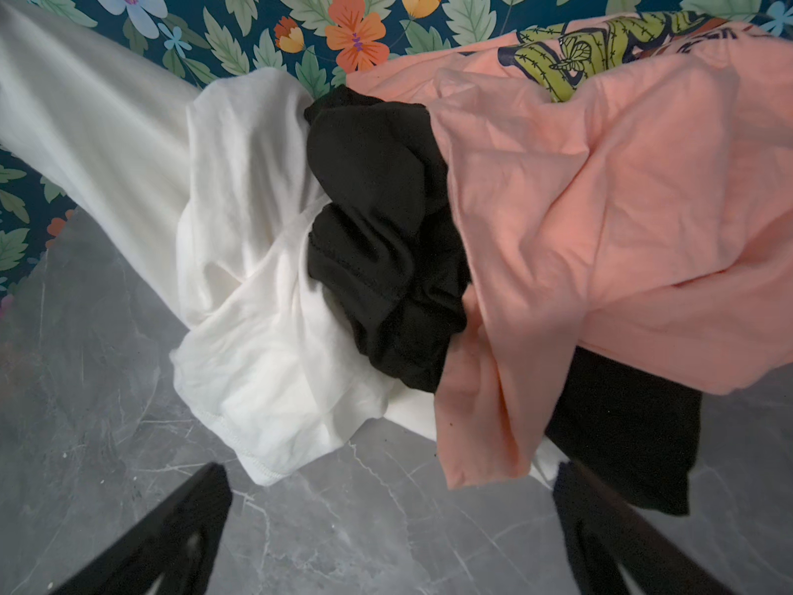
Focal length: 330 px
Q1. Would lining up on the white cloth at <260, 337> mean heading right? (Y/N)
A1. N.

Q2. Would lining up on the black garment at <617, 401> mean heading right? (Y/N)
A2. Y.

Q3. What's the remaining forward stroke to the black garment at <617, 401> (centimetres)?
A3. Approx. 6.2 cm.

Q4. Is the white cloth at <260, 337> beyond where the jaws end up after a 20 cm advance along their pointing direction? (Y/N)
A4. N.

